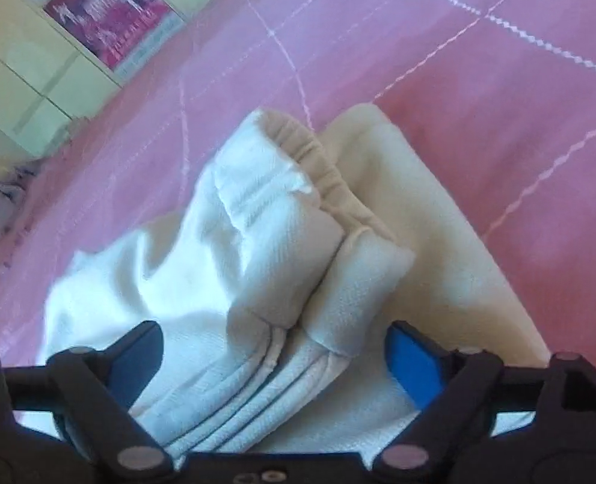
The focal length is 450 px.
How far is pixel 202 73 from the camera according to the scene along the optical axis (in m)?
0.620

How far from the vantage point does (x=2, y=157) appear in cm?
165.9

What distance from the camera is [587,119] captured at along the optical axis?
16.5 centimetres

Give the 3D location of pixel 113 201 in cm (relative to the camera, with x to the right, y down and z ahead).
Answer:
(-24.3, -5.2, 56.3)

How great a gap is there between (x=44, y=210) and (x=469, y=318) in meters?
1.038

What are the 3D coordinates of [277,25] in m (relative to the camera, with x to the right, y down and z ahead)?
(-0.024, -0.274, 0.527)

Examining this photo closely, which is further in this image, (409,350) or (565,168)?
(565,168)

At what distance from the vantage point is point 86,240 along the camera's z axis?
1.838 ft

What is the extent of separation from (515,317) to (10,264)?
104.9cm

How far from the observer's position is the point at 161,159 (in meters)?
0.525

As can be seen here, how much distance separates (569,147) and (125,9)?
6.235 feet

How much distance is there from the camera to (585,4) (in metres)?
0.199

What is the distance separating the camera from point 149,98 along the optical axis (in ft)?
2.591

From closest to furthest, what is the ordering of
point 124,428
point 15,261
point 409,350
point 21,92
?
point 124,428
point 409,350
point 15,261
point 21,92

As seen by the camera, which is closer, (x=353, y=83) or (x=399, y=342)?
(x=399, y=342)

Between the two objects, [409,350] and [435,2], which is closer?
[409,350]

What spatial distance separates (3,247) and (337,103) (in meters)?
1.039

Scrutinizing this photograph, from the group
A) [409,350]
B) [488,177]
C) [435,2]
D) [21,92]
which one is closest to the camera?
[409,350]

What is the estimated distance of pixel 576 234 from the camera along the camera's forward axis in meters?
0.144

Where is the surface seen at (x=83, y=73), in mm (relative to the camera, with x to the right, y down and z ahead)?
(-936, -735, 1721)

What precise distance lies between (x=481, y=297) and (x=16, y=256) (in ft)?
3.296

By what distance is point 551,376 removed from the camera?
0.265 ft

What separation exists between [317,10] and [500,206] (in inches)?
15.43
